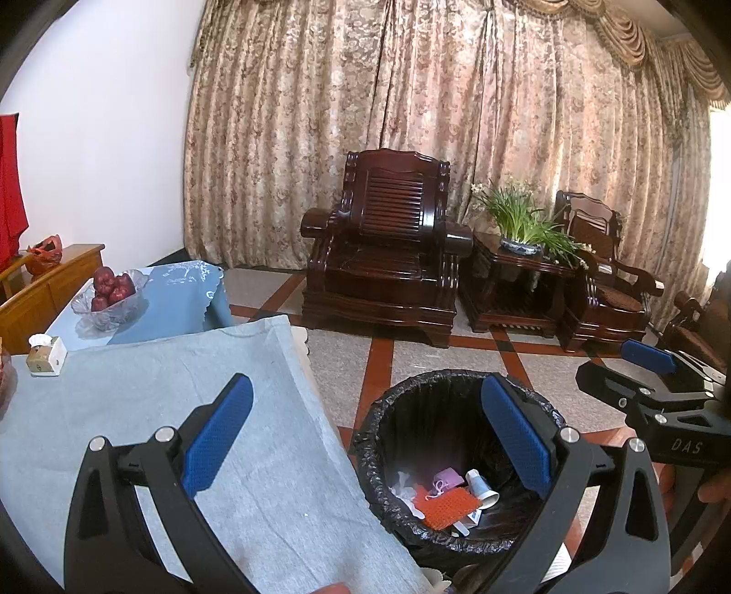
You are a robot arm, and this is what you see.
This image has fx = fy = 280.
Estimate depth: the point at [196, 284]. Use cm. Maybe 83.6 centimetres.
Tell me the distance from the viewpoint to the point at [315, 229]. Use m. Close to 1.314 metres.
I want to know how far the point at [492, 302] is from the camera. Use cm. About 171.2 centimetres.
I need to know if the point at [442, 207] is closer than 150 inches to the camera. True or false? true
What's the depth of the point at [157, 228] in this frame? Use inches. Estimated at 71.8 inches.
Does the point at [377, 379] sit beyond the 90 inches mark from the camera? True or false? false
